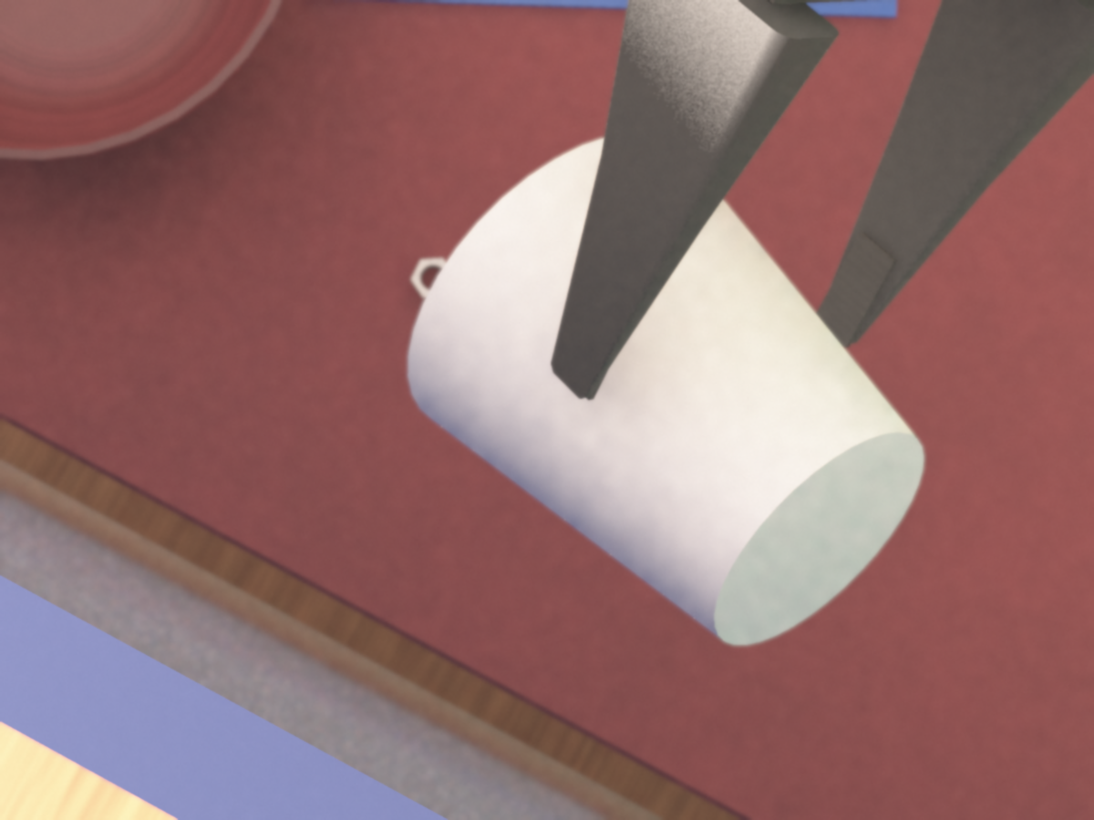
The cup at (682, 421) appears at a camera distance of 52.8 centimetres.
Between the cup at (682, 421) and point (484, 434), the distance is 5.7 centimetres.
Point (725, 540) sits 52.2 centimetres from the camera.
Between point (657, 499) and point (297, 578), the more distant from the lens is point (297, 578).
